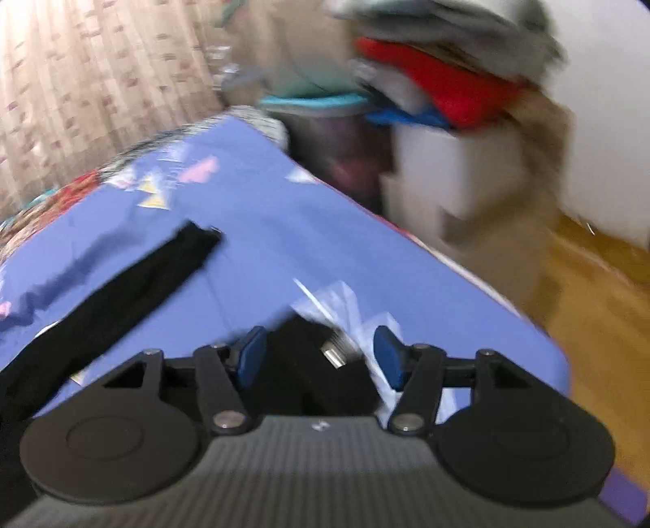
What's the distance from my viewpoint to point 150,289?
42.1 cm
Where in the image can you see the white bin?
459,171
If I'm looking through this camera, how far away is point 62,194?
74.5 cm
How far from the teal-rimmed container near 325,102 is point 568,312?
91.7 cm
